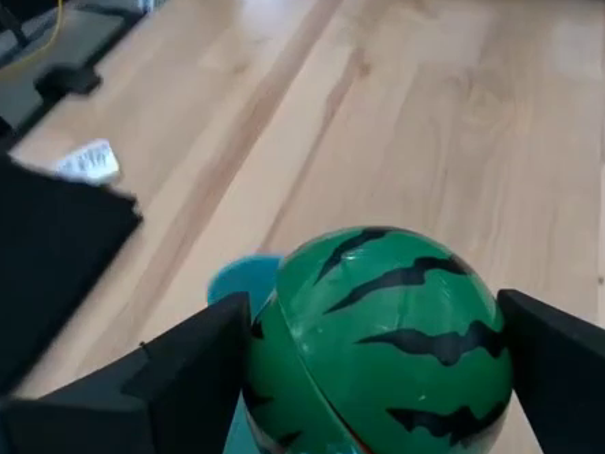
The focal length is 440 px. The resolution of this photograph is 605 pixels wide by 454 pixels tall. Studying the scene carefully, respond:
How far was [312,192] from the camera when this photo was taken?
11.66 inches

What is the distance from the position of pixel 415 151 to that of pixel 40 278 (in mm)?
251

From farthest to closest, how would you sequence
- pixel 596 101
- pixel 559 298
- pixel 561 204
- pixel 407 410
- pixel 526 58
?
pixel 526 58
pixel 596 101
pixel 561 204
pixel 559 298
pixel 407 410

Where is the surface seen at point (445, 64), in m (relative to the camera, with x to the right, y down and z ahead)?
(0.118, -0.132, 0.357)

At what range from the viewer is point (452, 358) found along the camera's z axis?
76 mm

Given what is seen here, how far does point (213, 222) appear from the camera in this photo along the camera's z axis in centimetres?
29.2

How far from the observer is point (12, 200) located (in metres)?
0.30

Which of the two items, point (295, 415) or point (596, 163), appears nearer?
point (295, 415)

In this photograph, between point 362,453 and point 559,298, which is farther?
point 559,298

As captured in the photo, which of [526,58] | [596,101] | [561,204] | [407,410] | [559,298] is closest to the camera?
[407,410]

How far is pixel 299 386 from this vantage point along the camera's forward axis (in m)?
0.08

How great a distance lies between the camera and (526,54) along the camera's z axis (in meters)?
0.35

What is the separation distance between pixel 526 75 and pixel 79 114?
36.0 centimetres

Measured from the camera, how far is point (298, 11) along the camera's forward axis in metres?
0.43

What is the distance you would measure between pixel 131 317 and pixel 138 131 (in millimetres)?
159

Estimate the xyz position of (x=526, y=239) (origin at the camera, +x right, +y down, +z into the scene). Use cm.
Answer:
(13.4, 0.8, 25.5)

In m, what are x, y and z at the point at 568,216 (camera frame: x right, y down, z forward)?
(0.163, -0.006, 0.260)

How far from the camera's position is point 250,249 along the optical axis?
276 millimetres

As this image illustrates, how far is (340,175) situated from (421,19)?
19.7 cm

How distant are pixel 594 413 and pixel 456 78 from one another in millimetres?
323

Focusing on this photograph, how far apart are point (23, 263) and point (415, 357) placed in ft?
0.90

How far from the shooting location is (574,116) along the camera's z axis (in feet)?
1.01

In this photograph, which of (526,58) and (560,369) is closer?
(560,369)
